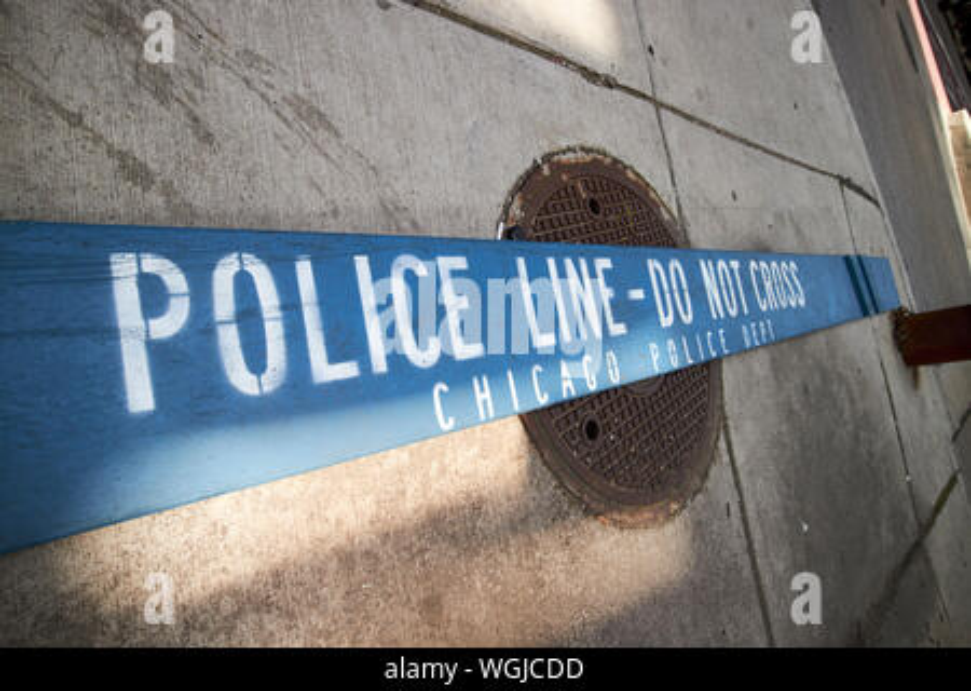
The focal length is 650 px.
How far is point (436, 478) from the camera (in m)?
0.84
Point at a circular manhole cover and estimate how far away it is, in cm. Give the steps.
Pixel: (637, 417)
Opposite edges: (577, 150), (650, 521)
Span in pixels = √((650 - 577)² + (521 - 150)²) = 378 px
True span ≈ 64.0 cm
Depth = focal length · true span / span in pixels = 650 · 64.0 / 378 = 110.1 cm
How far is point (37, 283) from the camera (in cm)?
57.2
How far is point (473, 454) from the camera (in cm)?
87.7
